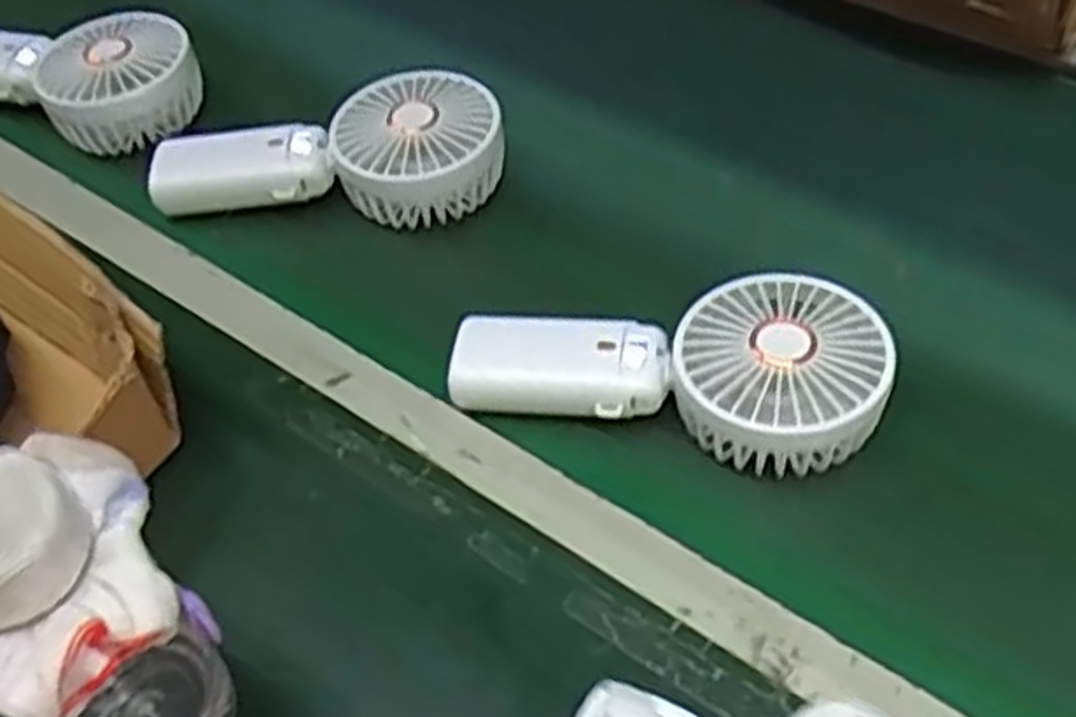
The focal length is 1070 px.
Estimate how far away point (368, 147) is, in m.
0.553
